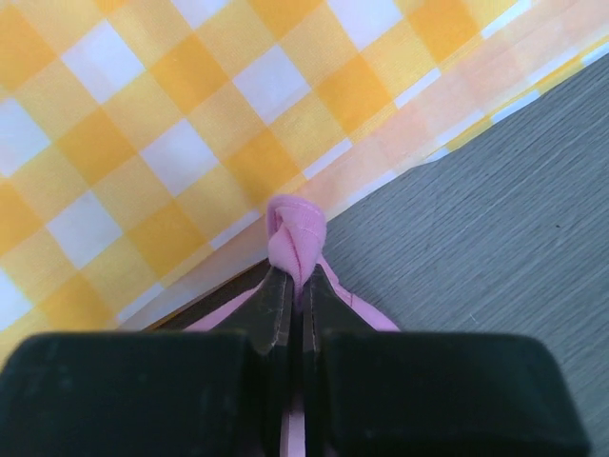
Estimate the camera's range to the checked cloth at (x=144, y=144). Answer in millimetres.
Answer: About 164 mm from the camera.
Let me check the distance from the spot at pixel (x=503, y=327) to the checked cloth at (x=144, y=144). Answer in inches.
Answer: About 8.0 in, straight-line.
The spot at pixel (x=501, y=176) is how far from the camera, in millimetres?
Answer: Close to 186 mm.
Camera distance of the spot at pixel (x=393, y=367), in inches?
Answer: Maybe 1.3 in.
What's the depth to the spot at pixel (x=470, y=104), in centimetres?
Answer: It's about 17.4 cm away.
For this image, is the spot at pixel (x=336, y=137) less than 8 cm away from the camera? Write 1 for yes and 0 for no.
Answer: 0
